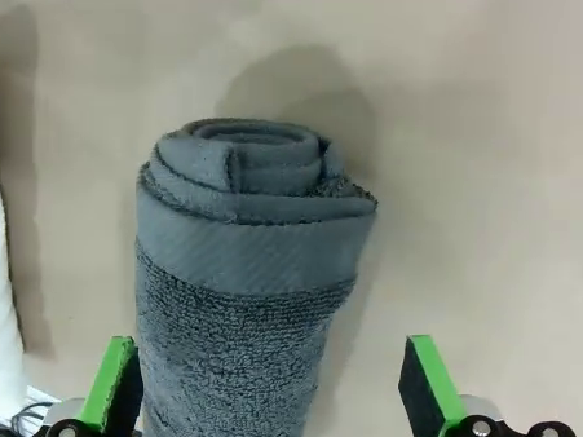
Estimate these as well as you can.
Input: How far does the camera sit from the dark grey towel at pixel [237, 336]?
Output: about 13.6 centimeters
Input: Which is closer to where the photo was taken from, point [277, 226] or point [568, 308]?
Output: point [277, 226]
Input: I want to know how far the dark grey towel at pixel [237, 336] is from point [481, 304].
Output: about 11.9 centimeters
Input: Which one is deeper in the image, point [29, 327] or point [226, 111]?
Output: point [29, 327]
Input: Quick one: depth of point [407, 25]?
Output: about 16.2 centimeters
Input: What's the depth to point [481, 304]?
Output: about 19.8 centimeters
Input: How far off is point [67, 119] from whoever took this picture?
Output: about 20.6 centimeters
